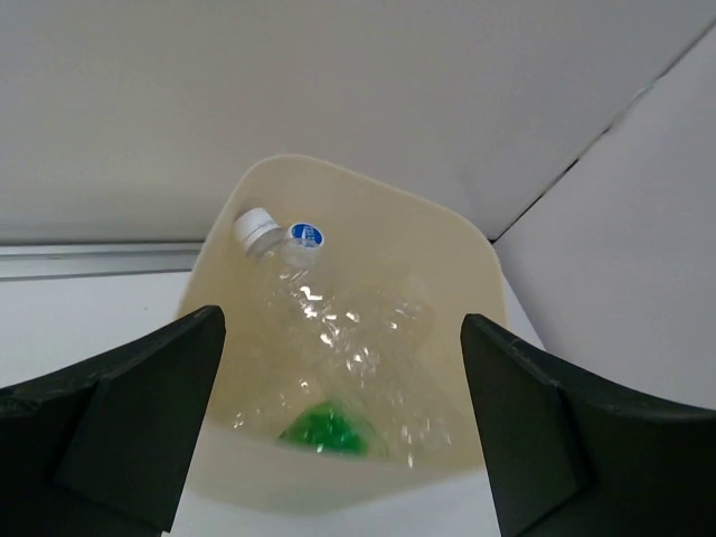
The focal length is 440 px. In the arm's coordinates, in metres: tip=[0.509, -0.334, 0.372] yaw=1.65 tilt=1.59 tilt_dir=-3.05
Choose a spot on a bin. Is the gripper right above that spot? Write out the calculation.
Bin: at (336, 171)
Where the gripper would land: (197, 517)
Offset right in the image ≈ 0.019 m
Offset up in the image ≈ 0.186 m
Image right, in the arm's axes = (cos(yaw), sin(yaw)) = (cos(1.65), sin(1.65)) = (-0.079, 0.997)
Image up, in the arm's axes = (-sin(yaw), cos(yaw)) = (-0.997, -0.079)
Move = offset right × image right + offset up × image up = 0.019 × (-0.079, 0.997) + 0.186 × (-0.997, -0.079) = (-0.187, 0.004) m
New position = tip + move = (0.509, -0.334) + (-0.187, 0.004) = (0.322, -0.330) m
Length of the move = √((-0.187)² + 0.004²) = 0.187 m
Lined up (within 0.02 m)? 0.187 ≥ 0.02, so no
